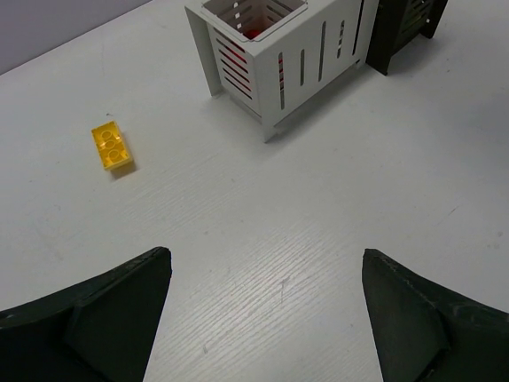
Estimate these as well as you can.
**Would the long yellow lego make it through a 2 inches-wide passage? Answer yes or no.**
Yes

**In terms of distance to the camera, which is greater: the long yellow lego or the white two-compartment box?**
long yellow lego

